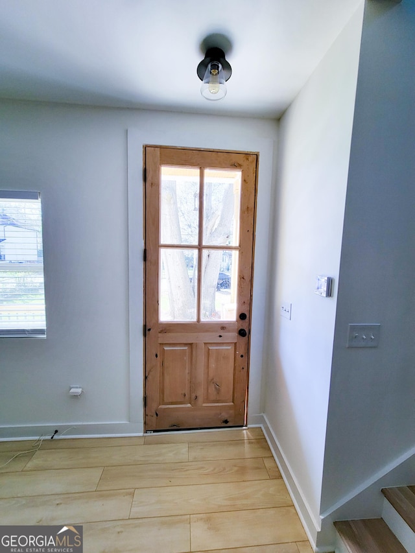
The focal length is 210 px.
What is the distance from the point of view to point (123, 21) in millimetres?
974

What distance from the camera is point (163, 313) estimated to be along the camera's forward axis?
1.68 m

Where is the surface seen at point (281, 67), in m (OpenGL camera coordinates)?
(0.41, 1.17, -1.19)

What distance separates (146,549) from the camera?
40.4 inches

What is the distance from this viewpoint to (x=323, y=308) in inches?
42.4

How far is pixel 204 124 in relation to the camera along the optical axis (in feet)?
5.21

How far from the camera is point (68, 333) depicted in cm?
163

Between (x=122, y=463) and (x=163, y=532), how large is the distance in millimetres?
522

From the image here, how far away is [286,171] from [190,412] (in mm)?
1998

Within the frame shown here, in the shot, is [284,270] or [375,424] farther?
[284,270]

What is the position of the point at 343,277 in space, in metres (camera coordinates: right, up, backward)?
(0.62, 0.00, -0.97)

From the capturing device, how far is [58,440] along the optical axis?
164 centimetres

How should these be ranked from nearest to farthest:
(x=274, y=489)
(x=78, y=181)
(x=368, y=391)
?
(x=368, y=391), (x=274, y=489), (x=78, y=181)

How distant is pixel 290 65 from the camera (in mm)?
1186

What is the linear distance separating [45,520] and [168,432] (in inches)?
32.0

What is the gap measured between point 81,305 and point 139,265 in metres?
0.54

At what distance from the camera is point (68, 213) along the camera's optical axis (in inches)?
61.7

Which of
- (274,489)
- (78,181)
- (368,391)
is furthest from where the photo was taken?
(78,181)

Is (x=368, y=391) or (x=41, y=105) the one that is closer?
(x=368, y=391)

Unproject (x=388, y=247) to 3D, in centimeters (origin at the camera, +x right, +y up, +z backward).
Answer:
(82, 13, -97)

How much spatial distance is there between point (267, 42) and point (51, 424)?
282 centimetres

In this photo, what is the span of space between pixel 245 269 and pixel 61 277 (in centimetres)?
139

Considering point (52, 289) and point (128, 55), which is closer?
point (128, 55)
